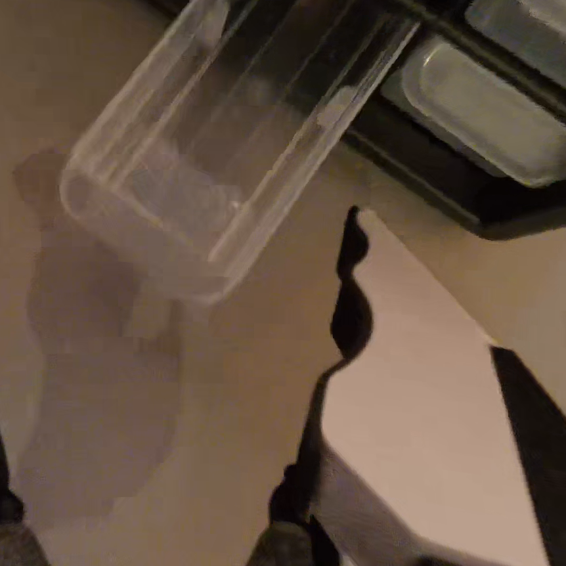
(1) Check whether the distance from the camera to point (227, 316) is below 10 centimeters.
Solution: no
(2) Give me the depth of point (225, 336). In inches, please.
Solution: 7.6
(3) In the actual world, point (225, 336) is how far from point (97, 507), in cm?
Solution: 7.3
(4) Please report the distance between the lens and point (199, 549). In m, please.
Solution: 0.183
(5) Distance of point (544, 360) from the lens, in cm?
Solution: 22.9
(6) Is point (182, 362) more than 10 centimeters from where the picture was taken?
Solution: yes
